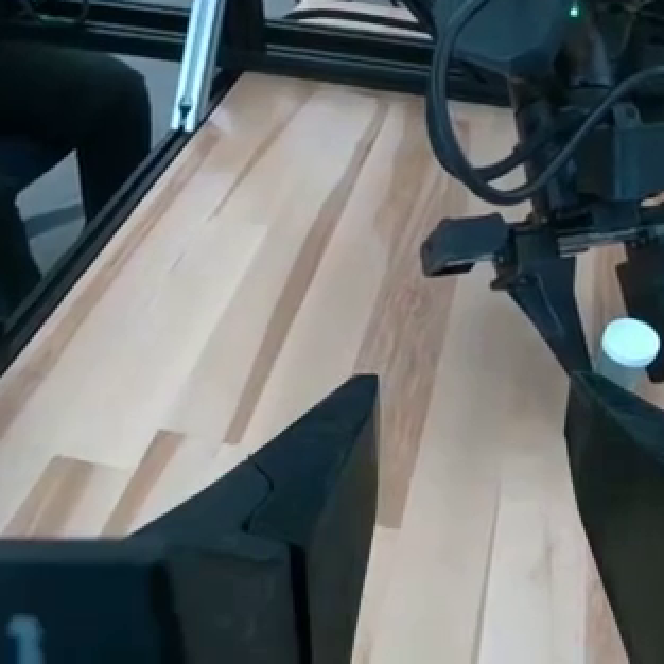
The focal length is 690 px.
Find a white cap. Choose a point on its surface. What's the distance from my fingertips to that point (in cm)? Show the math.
Where the fingertips would meet: at (480, 403), depth ≈ 10.9 cm
White cap: at (631, 344), depth ≈ 33.6 cm
Forward = object depth − fingertip depth = 33.6 − 10.9 = 22.7 cm
Right of the fingertips ≈ 9.6 cm
Down from the fingertips ≈ 1.0 cm
Total distance = √(forward² + right² + down²) = √(22.7² + 9.6² + 1.0²) = 24.7 cm
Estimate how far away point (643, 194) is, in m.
0.314
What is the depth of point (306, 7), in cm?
72.8
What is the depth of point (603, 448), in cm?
8.8
